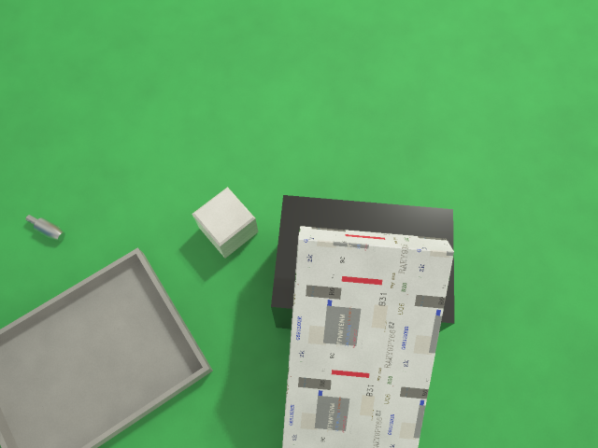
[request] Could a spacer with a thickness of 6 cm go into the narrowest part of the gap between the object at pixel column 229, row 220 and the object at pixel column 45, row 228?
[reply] yes
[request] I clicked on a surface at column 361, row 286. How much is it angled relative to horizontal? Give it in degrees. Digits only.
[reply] 39
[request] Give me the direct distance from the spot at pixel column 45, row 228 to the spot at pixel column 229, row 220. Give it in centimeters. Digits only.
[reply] 14
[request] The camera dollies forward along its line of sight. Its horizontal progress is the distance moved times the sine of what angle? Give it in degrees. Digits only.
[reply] 20
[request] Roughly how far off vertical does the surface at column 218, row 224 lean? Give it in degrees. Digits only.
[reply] 90
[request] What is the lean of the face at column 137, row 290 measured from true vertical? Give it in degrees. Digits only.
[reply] 90
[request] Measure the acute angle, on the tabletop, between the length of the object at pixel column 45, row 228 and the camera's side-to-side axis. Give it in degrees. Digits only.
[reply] 29
